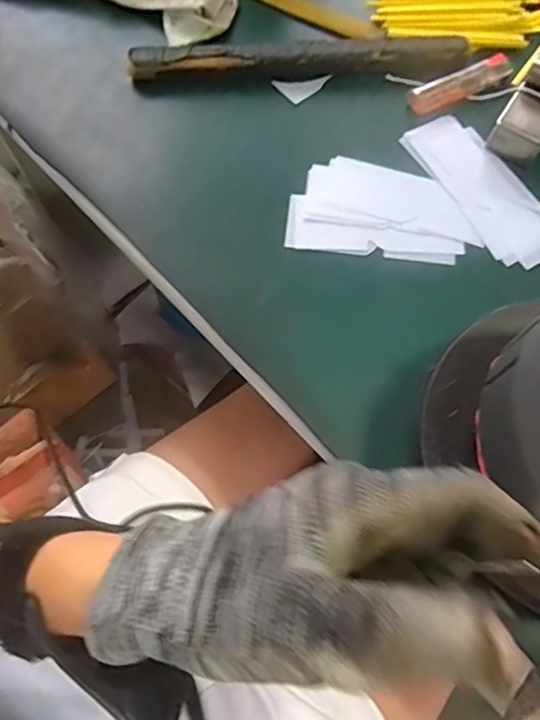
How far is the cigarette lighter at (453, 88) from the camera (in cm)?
44.1
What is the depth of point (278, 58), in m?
0.431
